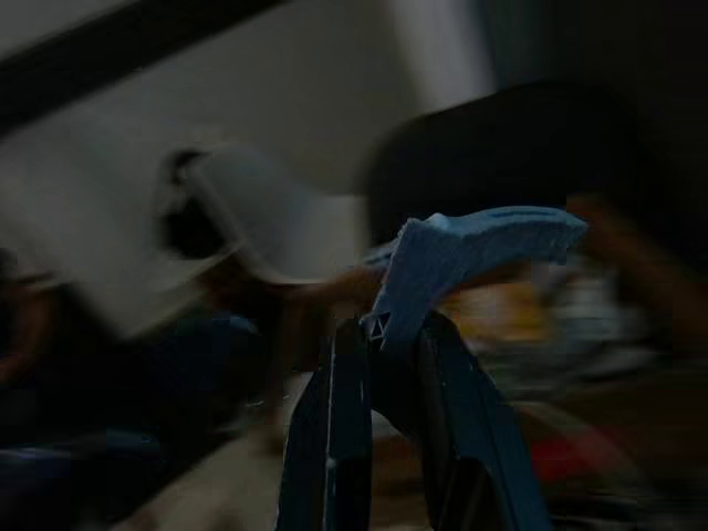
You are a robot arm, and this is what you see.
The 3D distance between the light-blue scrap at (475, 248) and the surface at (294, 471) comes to 0.053 m.
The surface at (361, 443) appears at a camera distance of 0.068 m.
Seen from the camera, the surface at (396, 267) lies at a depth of 0.088 m.
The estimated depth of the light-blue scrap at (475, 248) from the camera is 0.090 m.
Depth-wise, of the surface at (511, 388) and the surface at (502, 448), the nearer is the surface at (502, 448).
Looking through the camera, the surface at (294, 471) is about 0.069 m away.
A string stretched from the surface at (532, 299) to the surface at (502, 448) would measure 0.435 m.
